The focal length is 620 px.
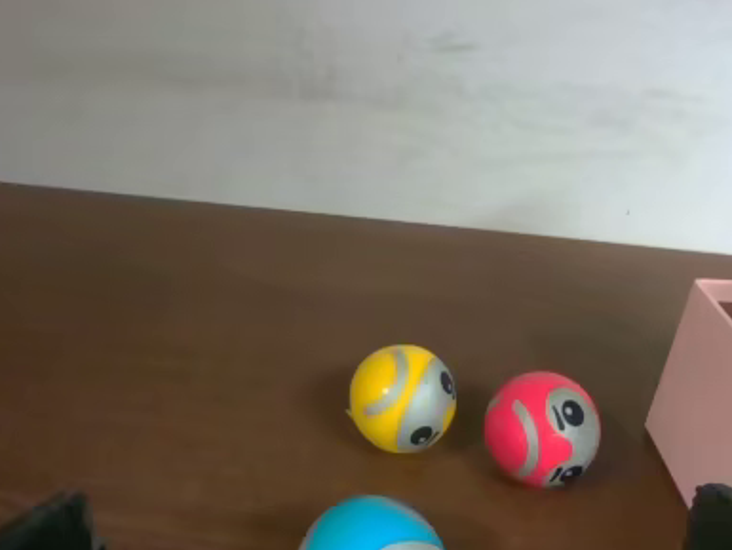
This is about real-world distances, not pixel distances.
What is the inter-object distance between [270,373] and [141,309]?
13.5 cm

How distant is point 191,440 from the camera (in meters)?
0.35

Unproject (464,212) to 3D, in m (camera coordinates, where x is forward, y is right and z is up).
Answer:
(0.639, 0.103, 0.065)

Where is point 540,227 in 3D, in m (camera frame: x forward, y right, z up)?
(0.630, 0.180, 0.049)

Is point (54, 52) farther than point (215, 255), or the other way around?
point (54, 52)

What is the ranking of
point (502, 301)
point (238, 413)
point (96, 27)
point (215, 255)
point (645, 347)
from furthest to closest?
point (96, 27), point (215, 255), point (502, 301), point (645, 347), point (238, 413)

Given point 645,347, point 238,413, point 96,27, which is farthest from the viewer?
point 96,27

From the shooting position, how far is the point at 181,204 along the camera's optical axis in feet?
2.23

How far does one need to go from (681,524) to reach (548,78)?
408mm

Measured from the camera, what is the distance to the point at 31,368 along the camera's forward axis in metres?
0.41

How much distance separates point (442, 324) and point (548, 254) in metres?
0.17

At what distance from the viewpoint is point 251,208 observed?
673 mm

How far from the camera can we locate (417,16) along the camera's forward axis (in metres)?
0.57

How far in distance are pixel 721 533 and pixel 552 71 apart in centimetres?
54.5

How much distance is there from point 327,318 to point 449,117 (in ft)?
0.82

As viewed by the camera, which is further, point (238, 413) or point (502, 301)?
point (502, 301)

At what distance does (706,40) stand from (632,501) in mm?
419

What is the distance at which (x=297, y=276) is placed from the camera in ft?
1.75

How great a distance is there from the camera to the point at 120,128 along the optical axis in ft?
2.19

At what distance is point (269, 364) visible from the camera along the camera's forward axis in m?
0.42

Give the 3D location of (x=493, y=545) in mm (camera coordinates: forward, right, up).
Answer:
(290, 62, -131)

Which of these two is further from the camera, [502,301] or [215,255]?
[215,255]

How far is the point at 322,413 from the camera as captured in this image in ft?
1.23
